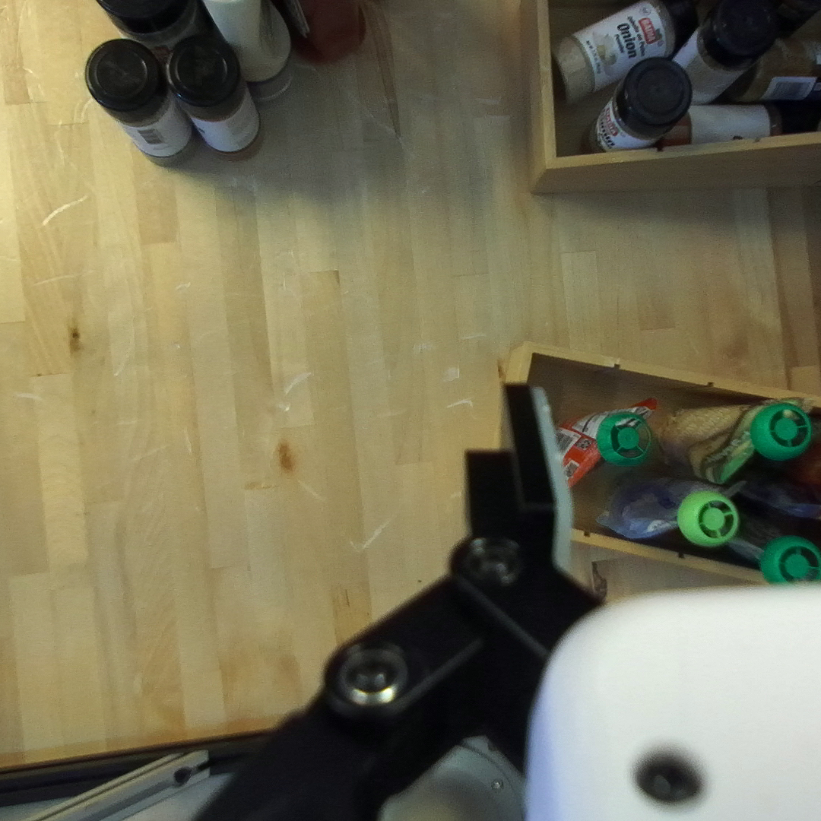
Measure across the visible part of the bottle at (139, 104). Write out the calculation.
Actual size ≈ 3.8 cm
Endpoints: (119, 123), (165, 81)
Size in pixels = √((165 - 119)² + (123 - 81)²) = 62 px
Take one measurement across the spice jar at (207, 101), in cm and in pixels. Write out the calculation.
Actual size ≈ 4.0 cm
Endpoints: (185, 110), (246, 87)
Size in pixels = √((246 - 185)² + (110 - 87)²) = 65 px
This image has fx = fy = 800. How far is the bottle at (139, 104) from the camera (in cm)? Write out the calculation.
Depth = focal length · actual size / size in pixels = 800 · 3.8 / 62 = 49.0 cm
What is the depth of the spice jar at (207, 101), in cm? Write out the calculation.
Depth = focal length · actual size / size in pixels = 800 · 4.0 / 65 = 49.2 cm
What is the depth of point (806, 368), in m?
0.62
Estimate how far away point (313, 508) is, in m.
0.59
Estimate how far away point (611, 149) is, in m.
0.56
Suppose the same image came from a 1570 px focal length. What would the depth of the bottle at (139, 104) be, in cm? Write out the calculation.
Depth = focal length · actual size / size in pixels = 1570 · 3.8 / 62 = 96.2 cm
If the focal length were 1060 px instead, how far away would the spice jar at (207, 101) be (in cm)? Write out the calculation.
Depth = focal length · actual size / size in pixels = 1060 · 4.0 / 65 = 65.2 cm
